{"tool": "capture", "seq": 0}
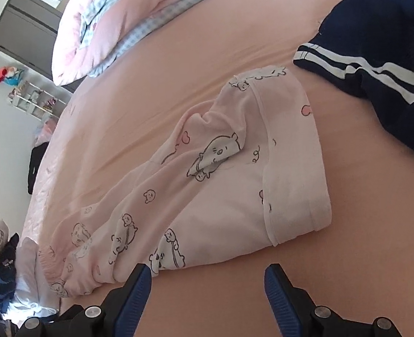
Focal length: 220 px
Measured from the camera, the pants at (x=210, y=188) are 15.4 centimetres away.
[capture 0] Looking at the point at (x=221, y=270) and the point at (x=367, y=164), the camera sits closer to the point at (x=367, y=164).
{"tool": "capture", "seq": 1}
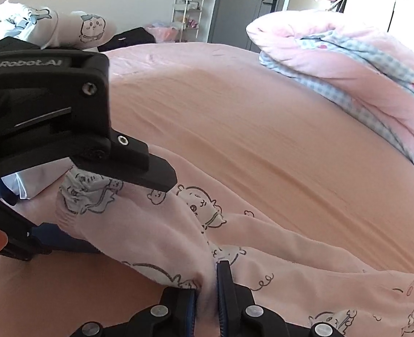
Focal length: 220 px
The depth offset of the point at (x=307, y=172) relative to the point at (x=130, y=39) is -128.5 centimetres.
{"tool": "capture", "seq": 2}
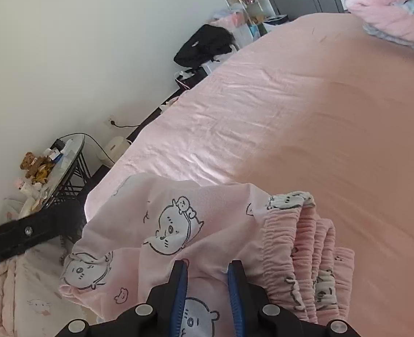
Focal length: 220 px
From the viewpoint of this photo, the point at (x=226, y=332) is 8.3 centimetres away.
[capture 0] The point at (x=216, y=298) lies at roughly 14.1 centimetres from the camera.
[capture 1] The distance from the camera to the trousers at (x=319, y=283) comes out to 15.8 centimetres.
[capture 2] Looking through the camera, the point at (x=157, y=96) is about 175.0 centimetres away.
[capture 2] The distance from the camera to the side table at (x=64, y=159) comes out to 115.6 centimetres.
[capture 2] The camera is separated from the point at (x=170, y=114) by 63.6 centimetres.
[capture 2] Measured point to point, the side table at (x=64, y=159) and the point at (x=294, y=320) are 140.6 centimetres apart.
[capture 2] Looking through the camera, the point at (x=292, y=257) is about 9.6 centimetres away.
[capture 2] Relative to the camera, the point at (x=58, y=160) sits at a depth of 123.3 centimetres.
